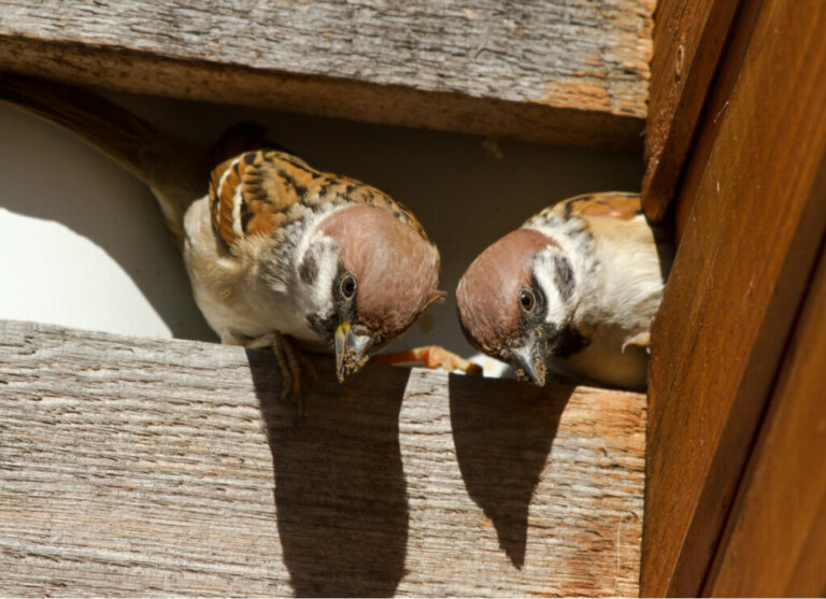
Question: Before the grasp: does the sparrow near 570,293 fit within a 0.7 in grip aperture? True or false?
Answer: false

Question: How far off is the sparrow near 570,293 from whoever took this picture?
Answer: ~278 mm

